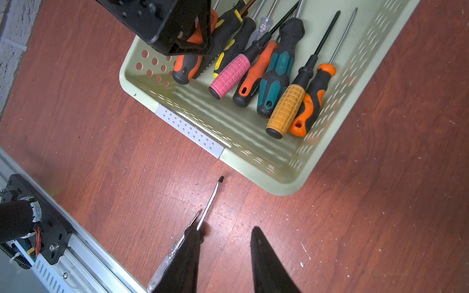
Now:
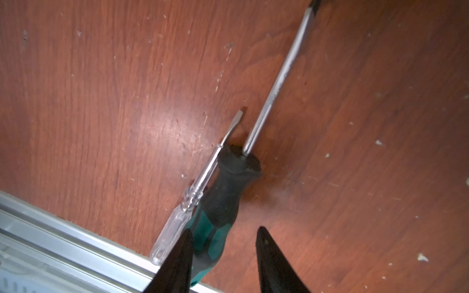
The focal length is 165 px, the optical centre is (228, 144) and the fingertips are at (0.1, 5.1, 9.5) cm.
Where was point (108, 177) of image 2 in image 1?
[138, 232]
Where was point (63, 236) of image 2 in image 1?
[106, 265]
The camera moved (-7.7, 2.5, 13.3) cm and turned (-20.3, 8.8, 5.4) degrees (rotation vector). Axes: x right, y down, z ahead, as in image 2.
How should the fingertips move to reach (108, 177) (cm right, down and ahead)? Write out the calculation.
Match in image 1: (138, 232)
Lens distortion: small, but non-square pixels can throw off triangulation
Estimated depth ≈ 12.2 cm
Right of the camera = (x - centre x) * depth / focal length = (108 - 228) * 12.2 / 165 = -8.9 cm
Down from the camera = (y - centre y) * depth / focal length = (177 - 144) * 12.2 / 165 = 2.4 cm
From the fingertips = (right, down, depth) - fingertips = (-8.9, 2.4, 12.2) - (0.1, 5.1, 9.5) = (-9.0, -2.7, 2.7) cm
Between the fingers? no
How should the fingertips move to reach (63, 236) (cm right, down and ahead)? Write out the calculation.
Match in image 1: (106, 265)
Lens distortion: small, but non-square pixels can throw off triangulation
Estimated depth ≈ 14.8 cm
Right of the camera ≈ -14.8 cm
Down from the camera ≈ 7.7 cm
From the fingertips = (right, down, depth) - fingertips = (-14.8, 7.7, 14.8) - (0.1, 5.1, 9.5) = (-14.9, 2.6, 5.3) cm
Between the fingers? no
